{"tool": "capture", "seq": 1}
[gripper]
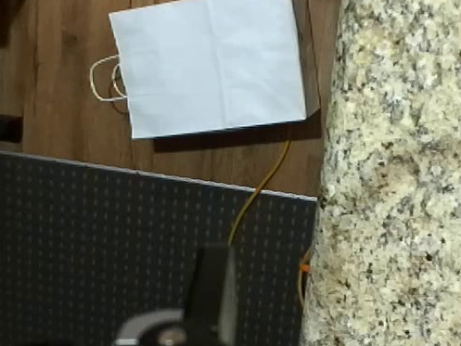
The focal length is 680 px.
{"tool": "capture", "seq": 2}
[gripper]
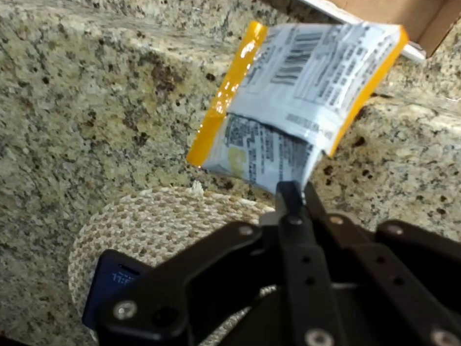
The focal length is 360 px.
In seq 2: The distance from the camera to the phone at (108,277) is 0.42 m.
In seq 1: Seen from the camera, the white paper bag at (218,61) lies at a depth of 1.20 m.
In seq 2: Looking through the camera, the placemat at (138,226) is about 0.39 m away.
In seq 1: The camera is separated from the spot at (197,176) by 1.38 m.
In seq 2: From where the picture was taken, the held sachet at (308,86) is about 0.15 m away.
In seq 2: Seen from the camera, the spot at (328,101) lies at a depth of 0.14 m.
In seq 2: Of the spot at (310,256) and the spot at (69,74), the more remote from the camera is the spot at (69,74).
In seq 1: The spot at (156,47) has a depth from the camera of 1.22 m.
